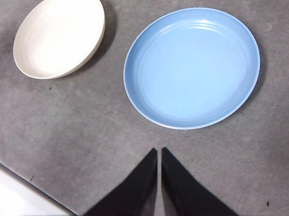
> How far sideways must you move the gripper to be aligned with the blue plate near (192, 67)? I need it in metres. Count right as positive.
0.053
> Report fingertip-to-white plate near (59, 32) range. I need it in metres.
0.421
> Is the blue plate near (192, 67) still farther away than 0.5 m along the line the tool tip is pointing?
No
